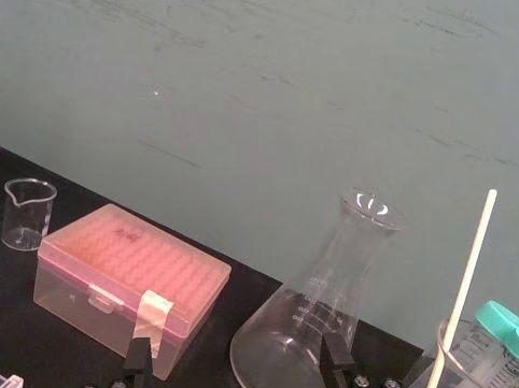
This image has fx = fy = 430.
What does the pink box at 104,264 measure across?
A. 3.3 cm
B. 1.8 cm
C. 11.8 cm
D. 6.3 cm
C. 11.8 cm
